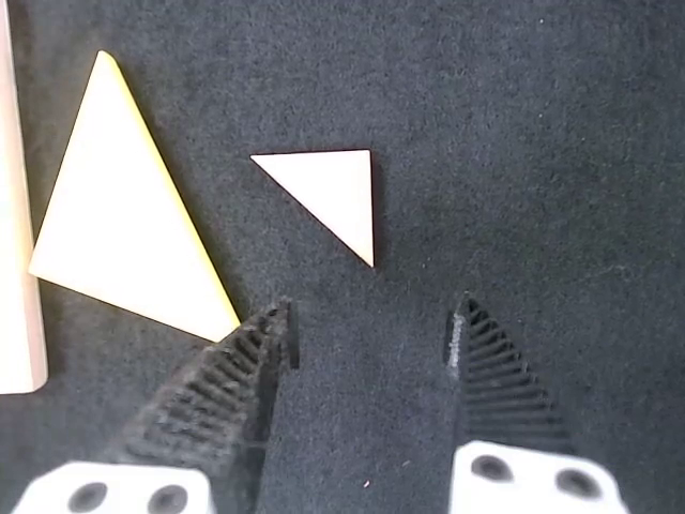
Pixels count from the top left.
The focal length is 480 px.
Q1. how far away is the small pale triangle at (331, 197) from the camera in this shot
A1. The distance from the camera to the small pale triangle at (331, 197) comes out to 15.0cm.

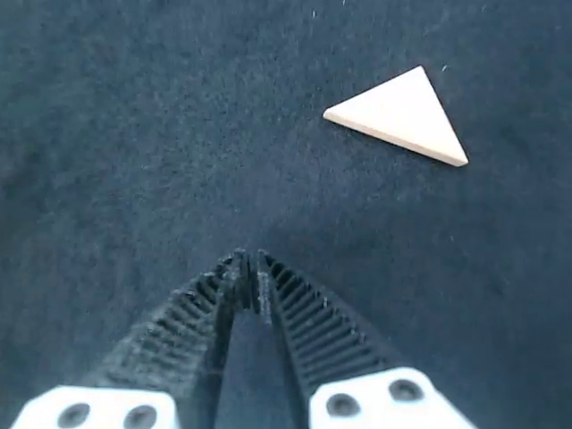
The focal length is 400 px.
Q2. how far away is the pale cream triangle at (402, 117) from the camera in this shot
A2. The distance from the camera to the pale cream triangle at (402, 117) comes out to 13.5cm.

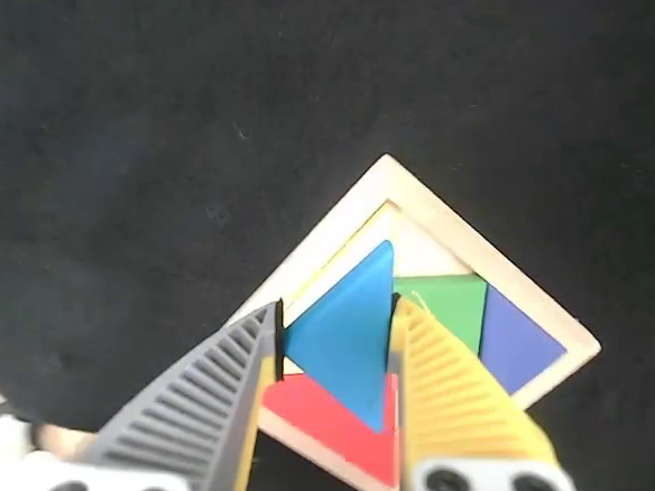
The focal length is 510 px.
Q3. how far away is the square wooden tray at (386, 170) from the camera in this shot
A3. The distance from the camera to the square wooden tray at (386, 170) comes out to 17.9cm.

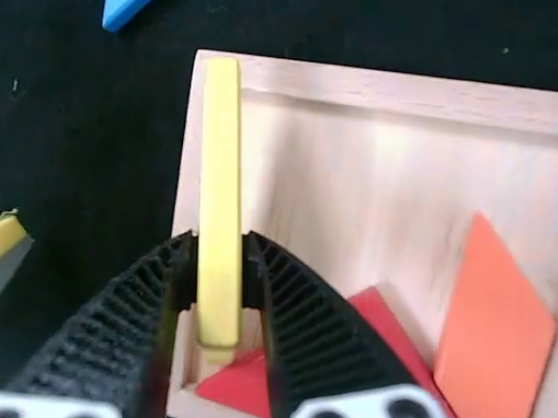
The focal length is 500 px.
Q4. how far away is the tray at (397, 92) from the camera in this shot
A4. The distance from the camera to the tray at (397, 92) comes out to 14.8cm.

